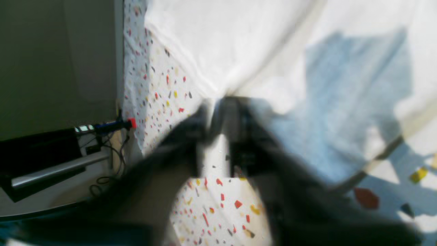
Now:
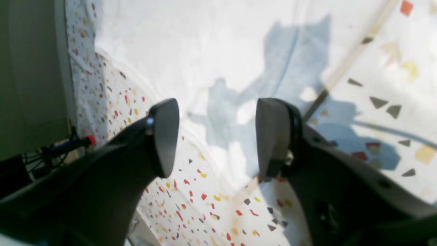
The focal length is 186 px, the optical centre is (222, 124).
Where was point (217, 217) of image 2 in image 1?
[252, 234]
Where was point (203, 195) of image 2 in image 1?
[237, 202]
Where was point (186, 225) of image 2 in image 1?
[212, 232]
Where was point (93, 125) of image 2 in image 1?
[135, 108]
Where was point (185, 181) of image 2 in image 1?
[217, 180]
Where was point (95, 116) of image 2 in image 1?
[138, 99]
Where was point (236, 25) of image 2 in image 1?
out of view
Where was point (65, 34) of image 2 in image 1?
[122, 15]
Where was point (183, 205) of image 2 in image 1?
[211, 209]
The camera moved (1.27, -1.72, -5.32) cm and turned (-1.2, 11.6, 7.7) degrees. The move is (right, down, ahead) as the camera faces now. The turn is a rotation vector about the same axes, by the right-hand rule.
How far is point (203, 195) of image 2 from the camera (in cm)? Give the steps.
Match in image 1: (237, 202)
Lens distortion: small
With the camera's turn undone = (237, 202) rotated by (1.2, -11.6, -7.7) degrees = (209, 197)
Disparity in x = 209 − 203 = 6 px, too small to triangulate
Depth ≈ 27.0 cm
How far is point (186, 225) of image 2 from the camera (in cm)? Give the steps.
Match in image 1: (212, 232)
Lens distortion: small
With the camera's turn undone = (212, 232) rotated by (1.2, -11.6, -7.7) degrees = (189, 232)
Disparity in y = 232 − 225 = 7 px, too small to triangulate
Depth ≈ 33.2 cm
